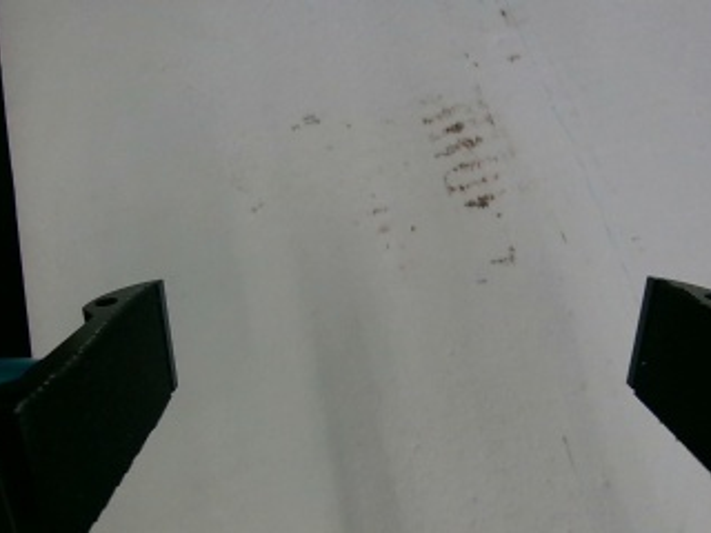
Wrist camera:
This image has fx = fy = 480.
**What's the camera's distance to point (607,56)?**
Roughly 11.2 inches.

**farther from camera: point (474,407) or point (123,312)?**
That would be point (474,407).

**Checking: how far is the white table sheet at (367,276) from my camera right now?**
9.8 inches.

